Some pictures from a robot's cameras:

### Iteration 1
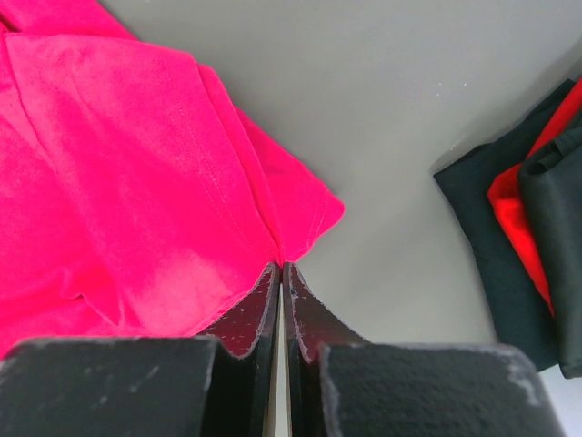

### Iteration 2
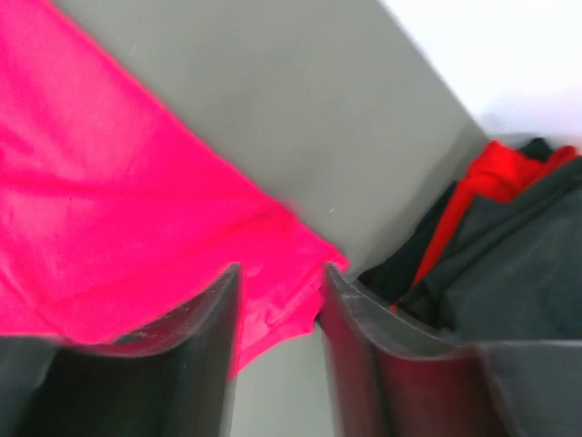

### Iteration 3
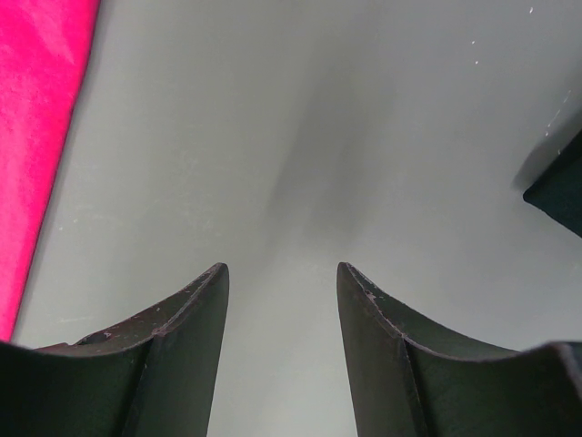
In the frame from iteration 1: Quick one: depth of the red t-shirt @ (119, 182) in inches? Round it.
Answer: ~9 inches
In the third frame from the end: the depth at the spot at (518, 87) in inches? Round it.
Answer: ~13 inches
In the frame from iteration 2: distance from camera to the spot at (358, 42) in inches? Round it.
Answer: ~11 inches
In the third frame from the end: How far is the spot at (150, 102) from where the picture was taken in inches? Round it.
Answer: ~9 inches
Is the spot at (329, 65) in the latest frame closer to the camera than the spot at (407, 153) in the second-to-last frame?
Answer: Yes
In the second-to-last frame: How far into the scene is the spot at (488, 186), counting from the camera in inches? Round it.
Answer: ~10 inches
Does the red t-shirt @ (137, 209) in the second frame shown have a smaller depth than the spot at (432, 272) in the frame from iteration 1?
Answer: Yes
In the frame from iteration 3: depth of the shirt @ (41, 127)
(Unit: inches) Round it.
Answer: ~7 inches
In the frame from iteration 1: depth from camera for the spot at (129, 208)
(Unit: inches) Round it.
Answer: ~9 inches
